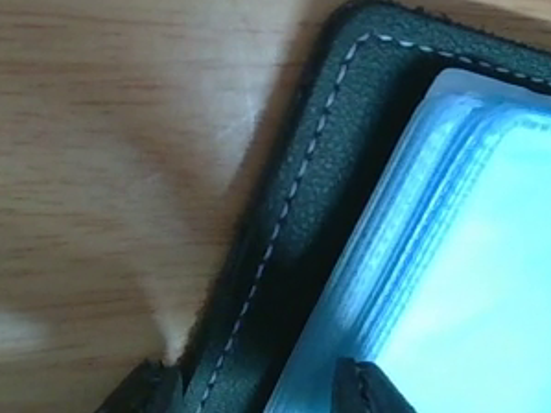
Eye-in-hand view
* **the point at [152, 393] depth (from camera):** 3.3 in.
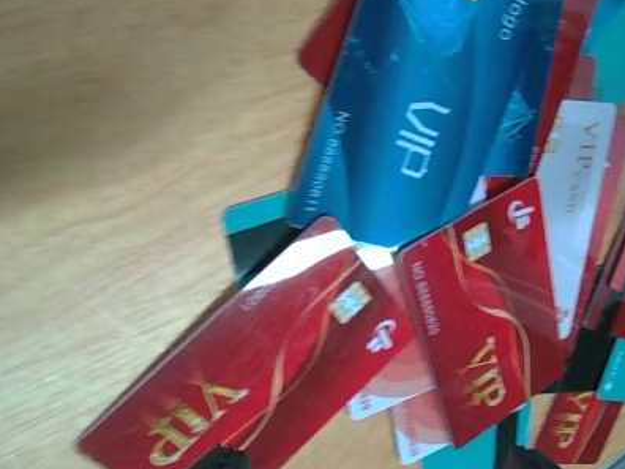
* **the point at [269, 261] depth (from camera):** 6.4 in.
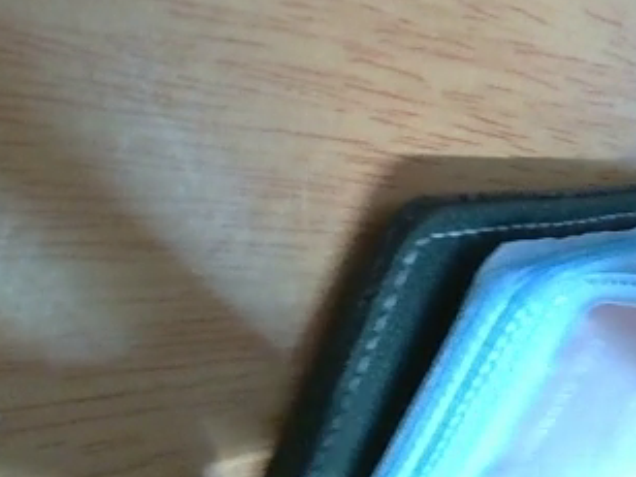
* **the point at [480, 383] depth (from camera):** 3.9 in.
